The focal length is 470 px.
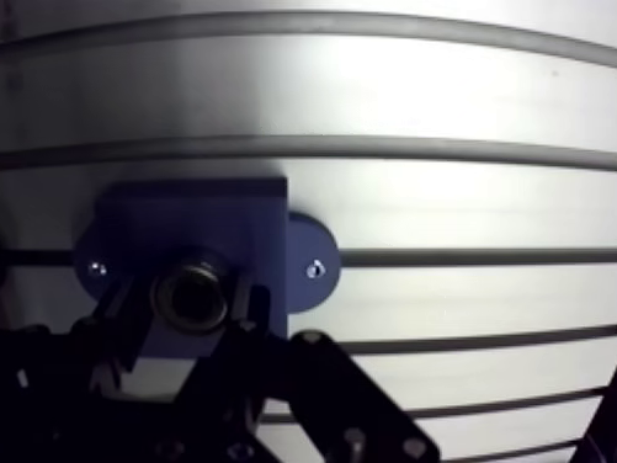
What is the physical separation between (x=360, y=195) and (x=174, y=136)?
80 mm

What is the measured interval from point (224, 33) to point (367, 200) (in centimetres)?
9.0

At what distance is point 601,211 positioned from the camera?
0.204m

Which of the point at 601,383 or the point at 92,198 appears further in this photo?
the point at 601,383

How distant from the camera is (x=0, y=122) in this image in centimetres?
17.3

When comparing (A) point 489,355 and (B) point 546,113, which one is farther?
(A) point 489,355

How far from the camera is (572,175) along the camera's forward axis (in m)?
0.197

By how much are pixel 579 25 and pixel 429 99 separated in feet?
0.267

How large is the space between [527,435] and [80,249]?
286 mm

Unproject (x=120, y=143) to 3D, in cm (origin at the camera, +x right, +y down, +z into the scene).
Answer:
(-8.0, -3.8, 18.9)

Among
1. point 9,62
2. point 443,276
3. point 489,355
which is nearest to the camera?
point 9,62

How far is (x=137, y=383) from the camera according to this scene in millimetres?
234

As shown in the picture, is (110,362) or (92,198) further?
(92,198)

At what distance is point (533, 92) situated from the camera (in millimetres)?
181

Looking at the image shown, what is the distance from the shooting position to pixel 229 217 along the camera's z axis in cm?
17.4

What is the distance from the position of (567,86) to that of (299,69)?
0.118 metres

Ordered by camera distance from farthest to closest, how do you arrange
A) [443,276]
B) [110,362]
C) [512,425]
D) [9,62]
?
1. [512,425]
2. [443,276]
3. [9,62]
4. [110,362]

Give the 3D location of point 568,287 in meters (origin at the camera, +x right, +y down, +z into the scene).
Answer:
(0.138, 0.028, 0.222)

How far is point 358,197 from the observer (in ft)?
0.648

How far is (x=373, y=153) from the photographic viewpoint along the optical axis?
19.5 cm

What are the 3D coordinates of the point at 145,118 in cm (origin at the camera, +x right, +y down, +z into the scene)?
(-6.5, -4.6, 17.9)

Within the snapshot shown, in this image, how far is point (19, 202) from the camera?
190 millimetres

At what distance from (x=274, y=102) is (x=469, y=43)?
0.276 feet
